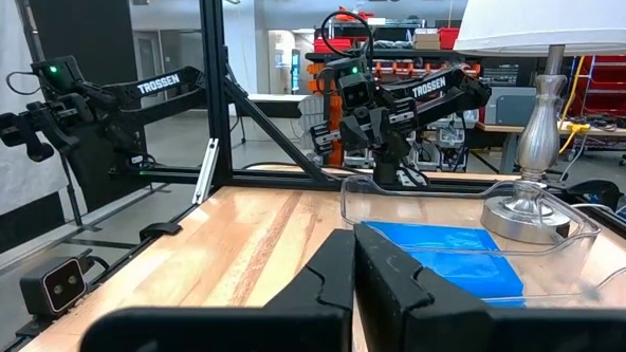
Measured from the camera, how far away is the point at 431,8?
3.591 metres

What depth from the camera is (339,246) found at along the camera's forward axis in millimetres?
86

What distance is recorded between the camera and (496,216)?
21.10 inches

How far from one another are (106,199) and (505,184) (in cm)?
294.9

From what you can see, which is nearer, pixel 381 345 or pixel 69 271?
pixel 381 345

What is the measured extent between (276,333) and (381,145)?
2.203 ft

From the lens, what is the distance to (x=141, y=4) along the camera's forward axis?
3.717 meters

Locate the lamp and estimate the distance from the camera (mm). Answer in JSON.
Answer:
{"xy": [546, 112], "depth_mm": 492}

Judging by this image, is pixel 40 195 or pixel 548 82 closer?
pixel 548 82

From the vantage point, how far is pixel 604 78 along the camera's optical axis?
3365mm

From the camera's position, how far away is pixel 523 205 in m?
0.531

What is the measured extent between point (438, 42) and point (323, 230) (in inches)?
80.32

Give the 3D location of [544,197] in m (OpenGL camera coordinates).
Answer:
(0.373, -0.034, -0.543)

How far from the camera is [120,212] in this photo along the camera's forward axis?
106.69 inches

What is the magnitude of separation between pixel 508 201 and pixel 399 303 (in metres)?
0.585

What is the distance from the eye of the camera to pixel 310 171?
732mm

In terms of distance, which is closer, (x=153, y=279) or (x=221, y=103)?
(x=153, y=279)

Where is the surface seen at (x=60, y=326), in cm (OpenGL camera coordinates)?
(-25.6, -15.3, -35.0)
